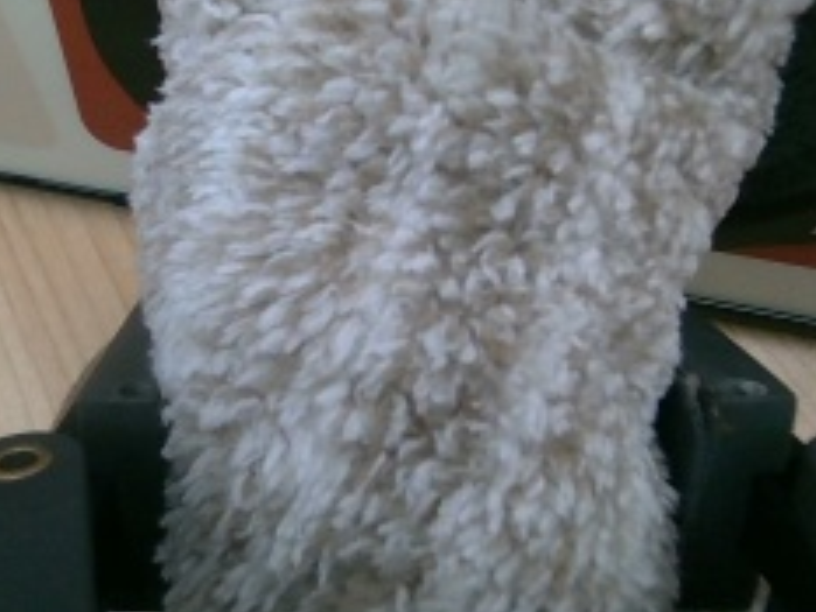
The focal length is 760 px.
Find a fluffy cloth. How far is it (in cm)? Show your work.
Pixel: (478, 47)
Edge pixels: (145, 285), (684, 285)
Size in pixels = 684 - 145 = 539 px
Real size ≈ 5.3 cm
Distance = focal length × real size / size in pixels = 760 × 5.3 / 539 = 7.5 cm
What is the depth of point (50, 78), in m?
0.12
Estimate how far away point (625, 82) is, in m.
0.07
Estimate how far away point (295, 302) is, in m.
0.07
